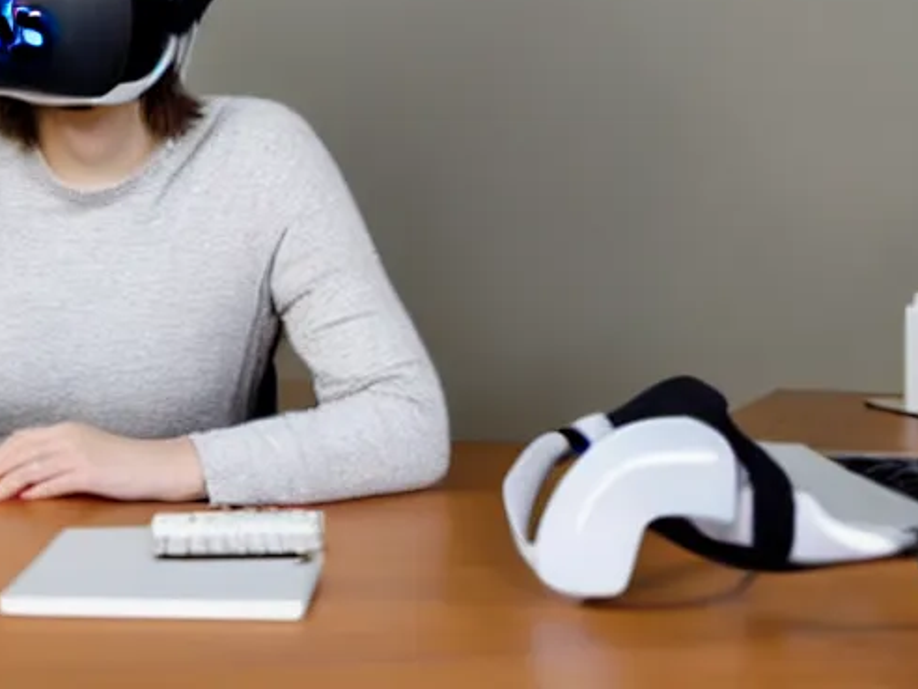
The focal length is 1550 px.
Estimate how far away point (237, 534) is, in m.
0.875
